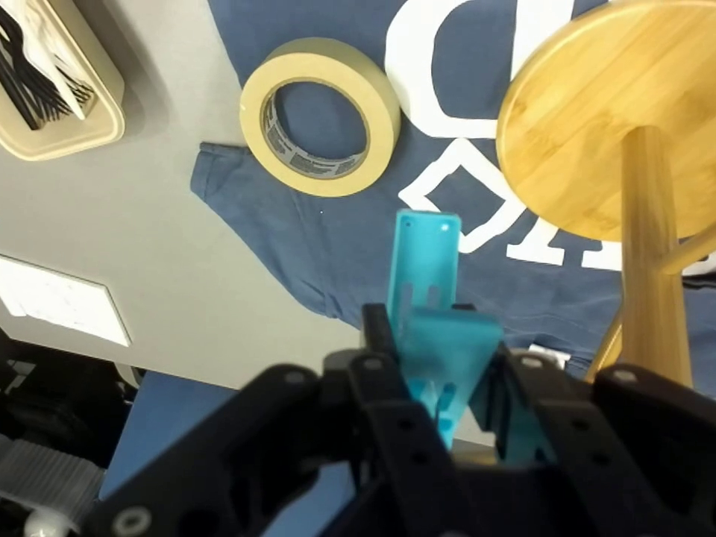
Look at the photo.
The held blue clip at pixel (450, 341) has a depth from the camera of 14.3cm.
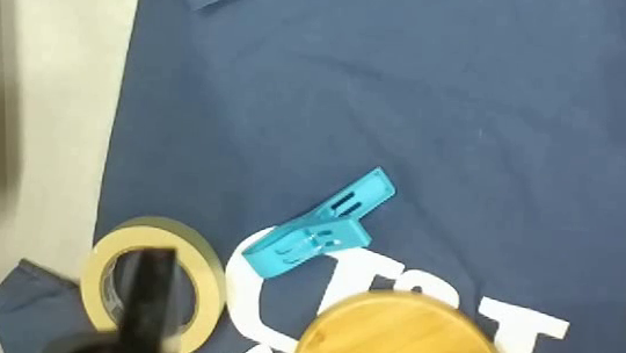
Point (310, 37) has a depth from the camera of 58.8cm.
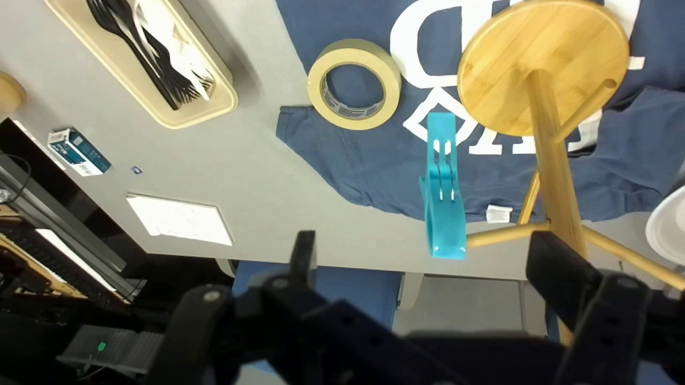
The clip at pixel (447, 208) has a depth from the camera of 27.4cm.
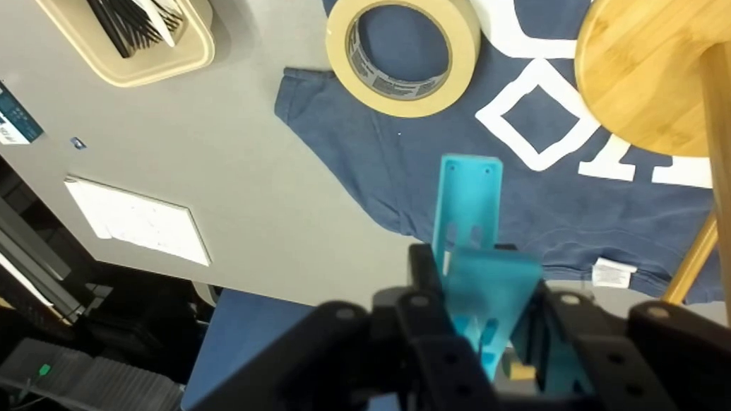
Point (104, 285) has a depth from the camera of 243.4cm.
